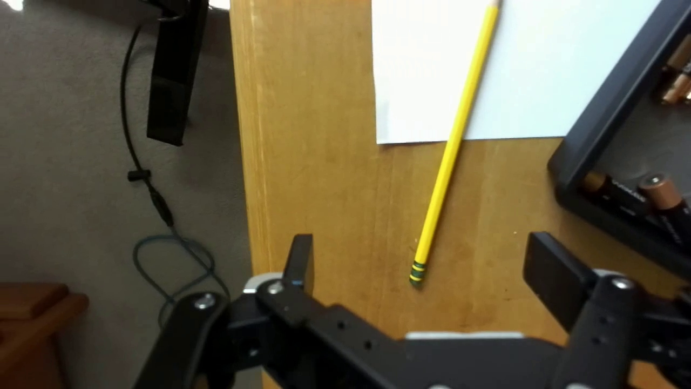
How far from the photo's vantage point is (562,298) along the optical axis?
13.6cm

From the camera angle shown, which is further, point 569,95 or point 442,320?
point 442,320

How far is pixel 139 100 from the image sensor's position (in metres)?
0.984

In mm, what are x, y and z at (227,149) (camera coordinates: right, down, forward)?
(-312, -123, 1018)

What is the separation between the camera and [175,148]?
102.0 cm

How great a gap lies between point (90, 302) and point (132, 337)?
15.7cm

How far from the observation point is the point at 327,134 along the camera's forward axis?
22.1 centimetres

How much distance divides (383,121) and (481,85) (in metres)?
0.055

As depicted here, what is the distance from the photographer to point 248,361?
0.114 metres

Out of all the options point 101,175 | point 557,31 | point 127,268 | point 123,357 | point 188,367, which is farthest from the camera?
point 123,357

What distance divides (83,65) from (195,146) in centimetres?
31.6

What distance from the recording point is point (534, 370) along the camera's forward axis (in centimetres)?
8.6

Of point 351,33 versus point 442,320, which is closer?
point 351,33

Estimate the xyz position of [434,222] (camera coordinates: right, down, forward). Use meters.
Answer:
(0.049, 0.015, 0.229)

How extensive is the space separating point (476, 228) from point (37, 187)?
48.18 inches

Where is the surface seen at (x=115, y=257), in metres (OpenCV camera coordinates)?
(-0.655, 0.171, 1.115)

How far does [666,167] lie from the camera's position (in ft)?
0.706

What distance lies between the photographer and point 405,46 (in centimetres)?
20.7

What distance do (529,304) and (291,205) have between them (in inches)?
6.33

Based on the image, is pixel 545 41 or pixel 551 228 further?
pixel 551 228

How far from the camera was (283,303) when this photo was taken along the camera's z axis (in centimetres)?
10.7

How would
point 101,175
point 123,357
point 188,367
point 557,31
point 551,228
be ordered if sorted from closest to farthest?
point 188,367
point 557,31
point 551,228
point 101,175
point 123,357

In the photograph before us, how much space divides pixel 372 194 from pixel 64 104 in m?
1.075
